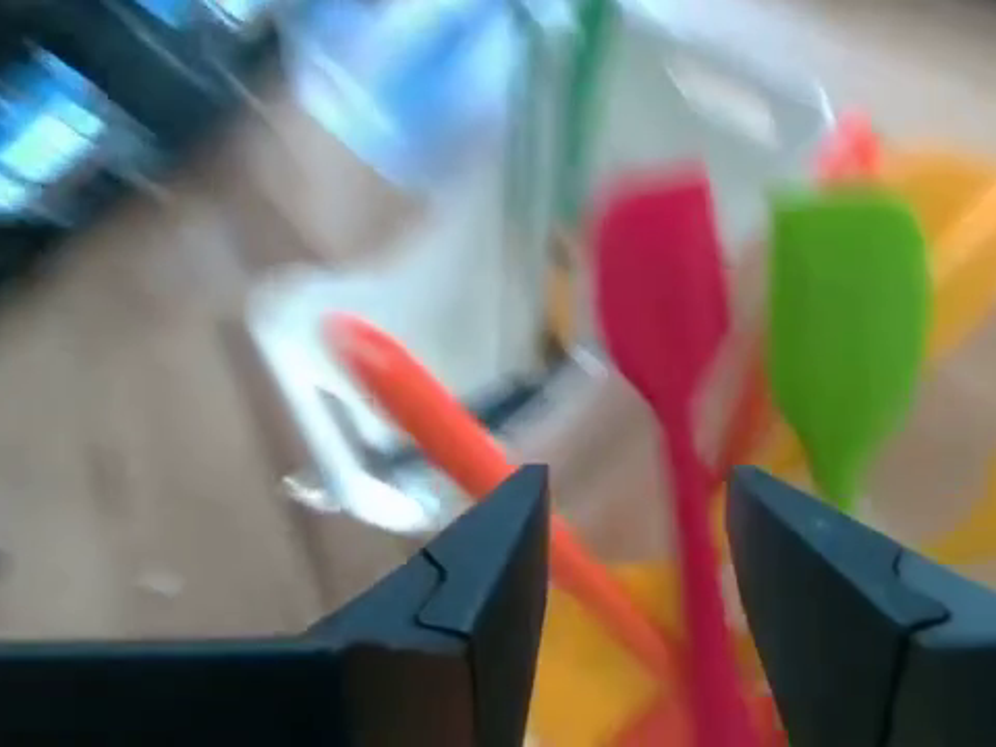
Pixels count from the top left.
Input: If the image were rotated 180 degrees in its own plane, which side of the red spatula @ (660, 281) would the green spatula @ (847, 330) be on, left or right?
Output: left
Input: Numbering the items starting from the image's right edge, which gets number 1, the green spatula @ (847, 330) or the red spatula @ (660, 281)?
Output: the green spatula
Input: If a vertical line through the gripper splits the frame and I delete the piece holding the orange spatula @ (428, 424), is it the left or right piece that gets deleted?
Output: left
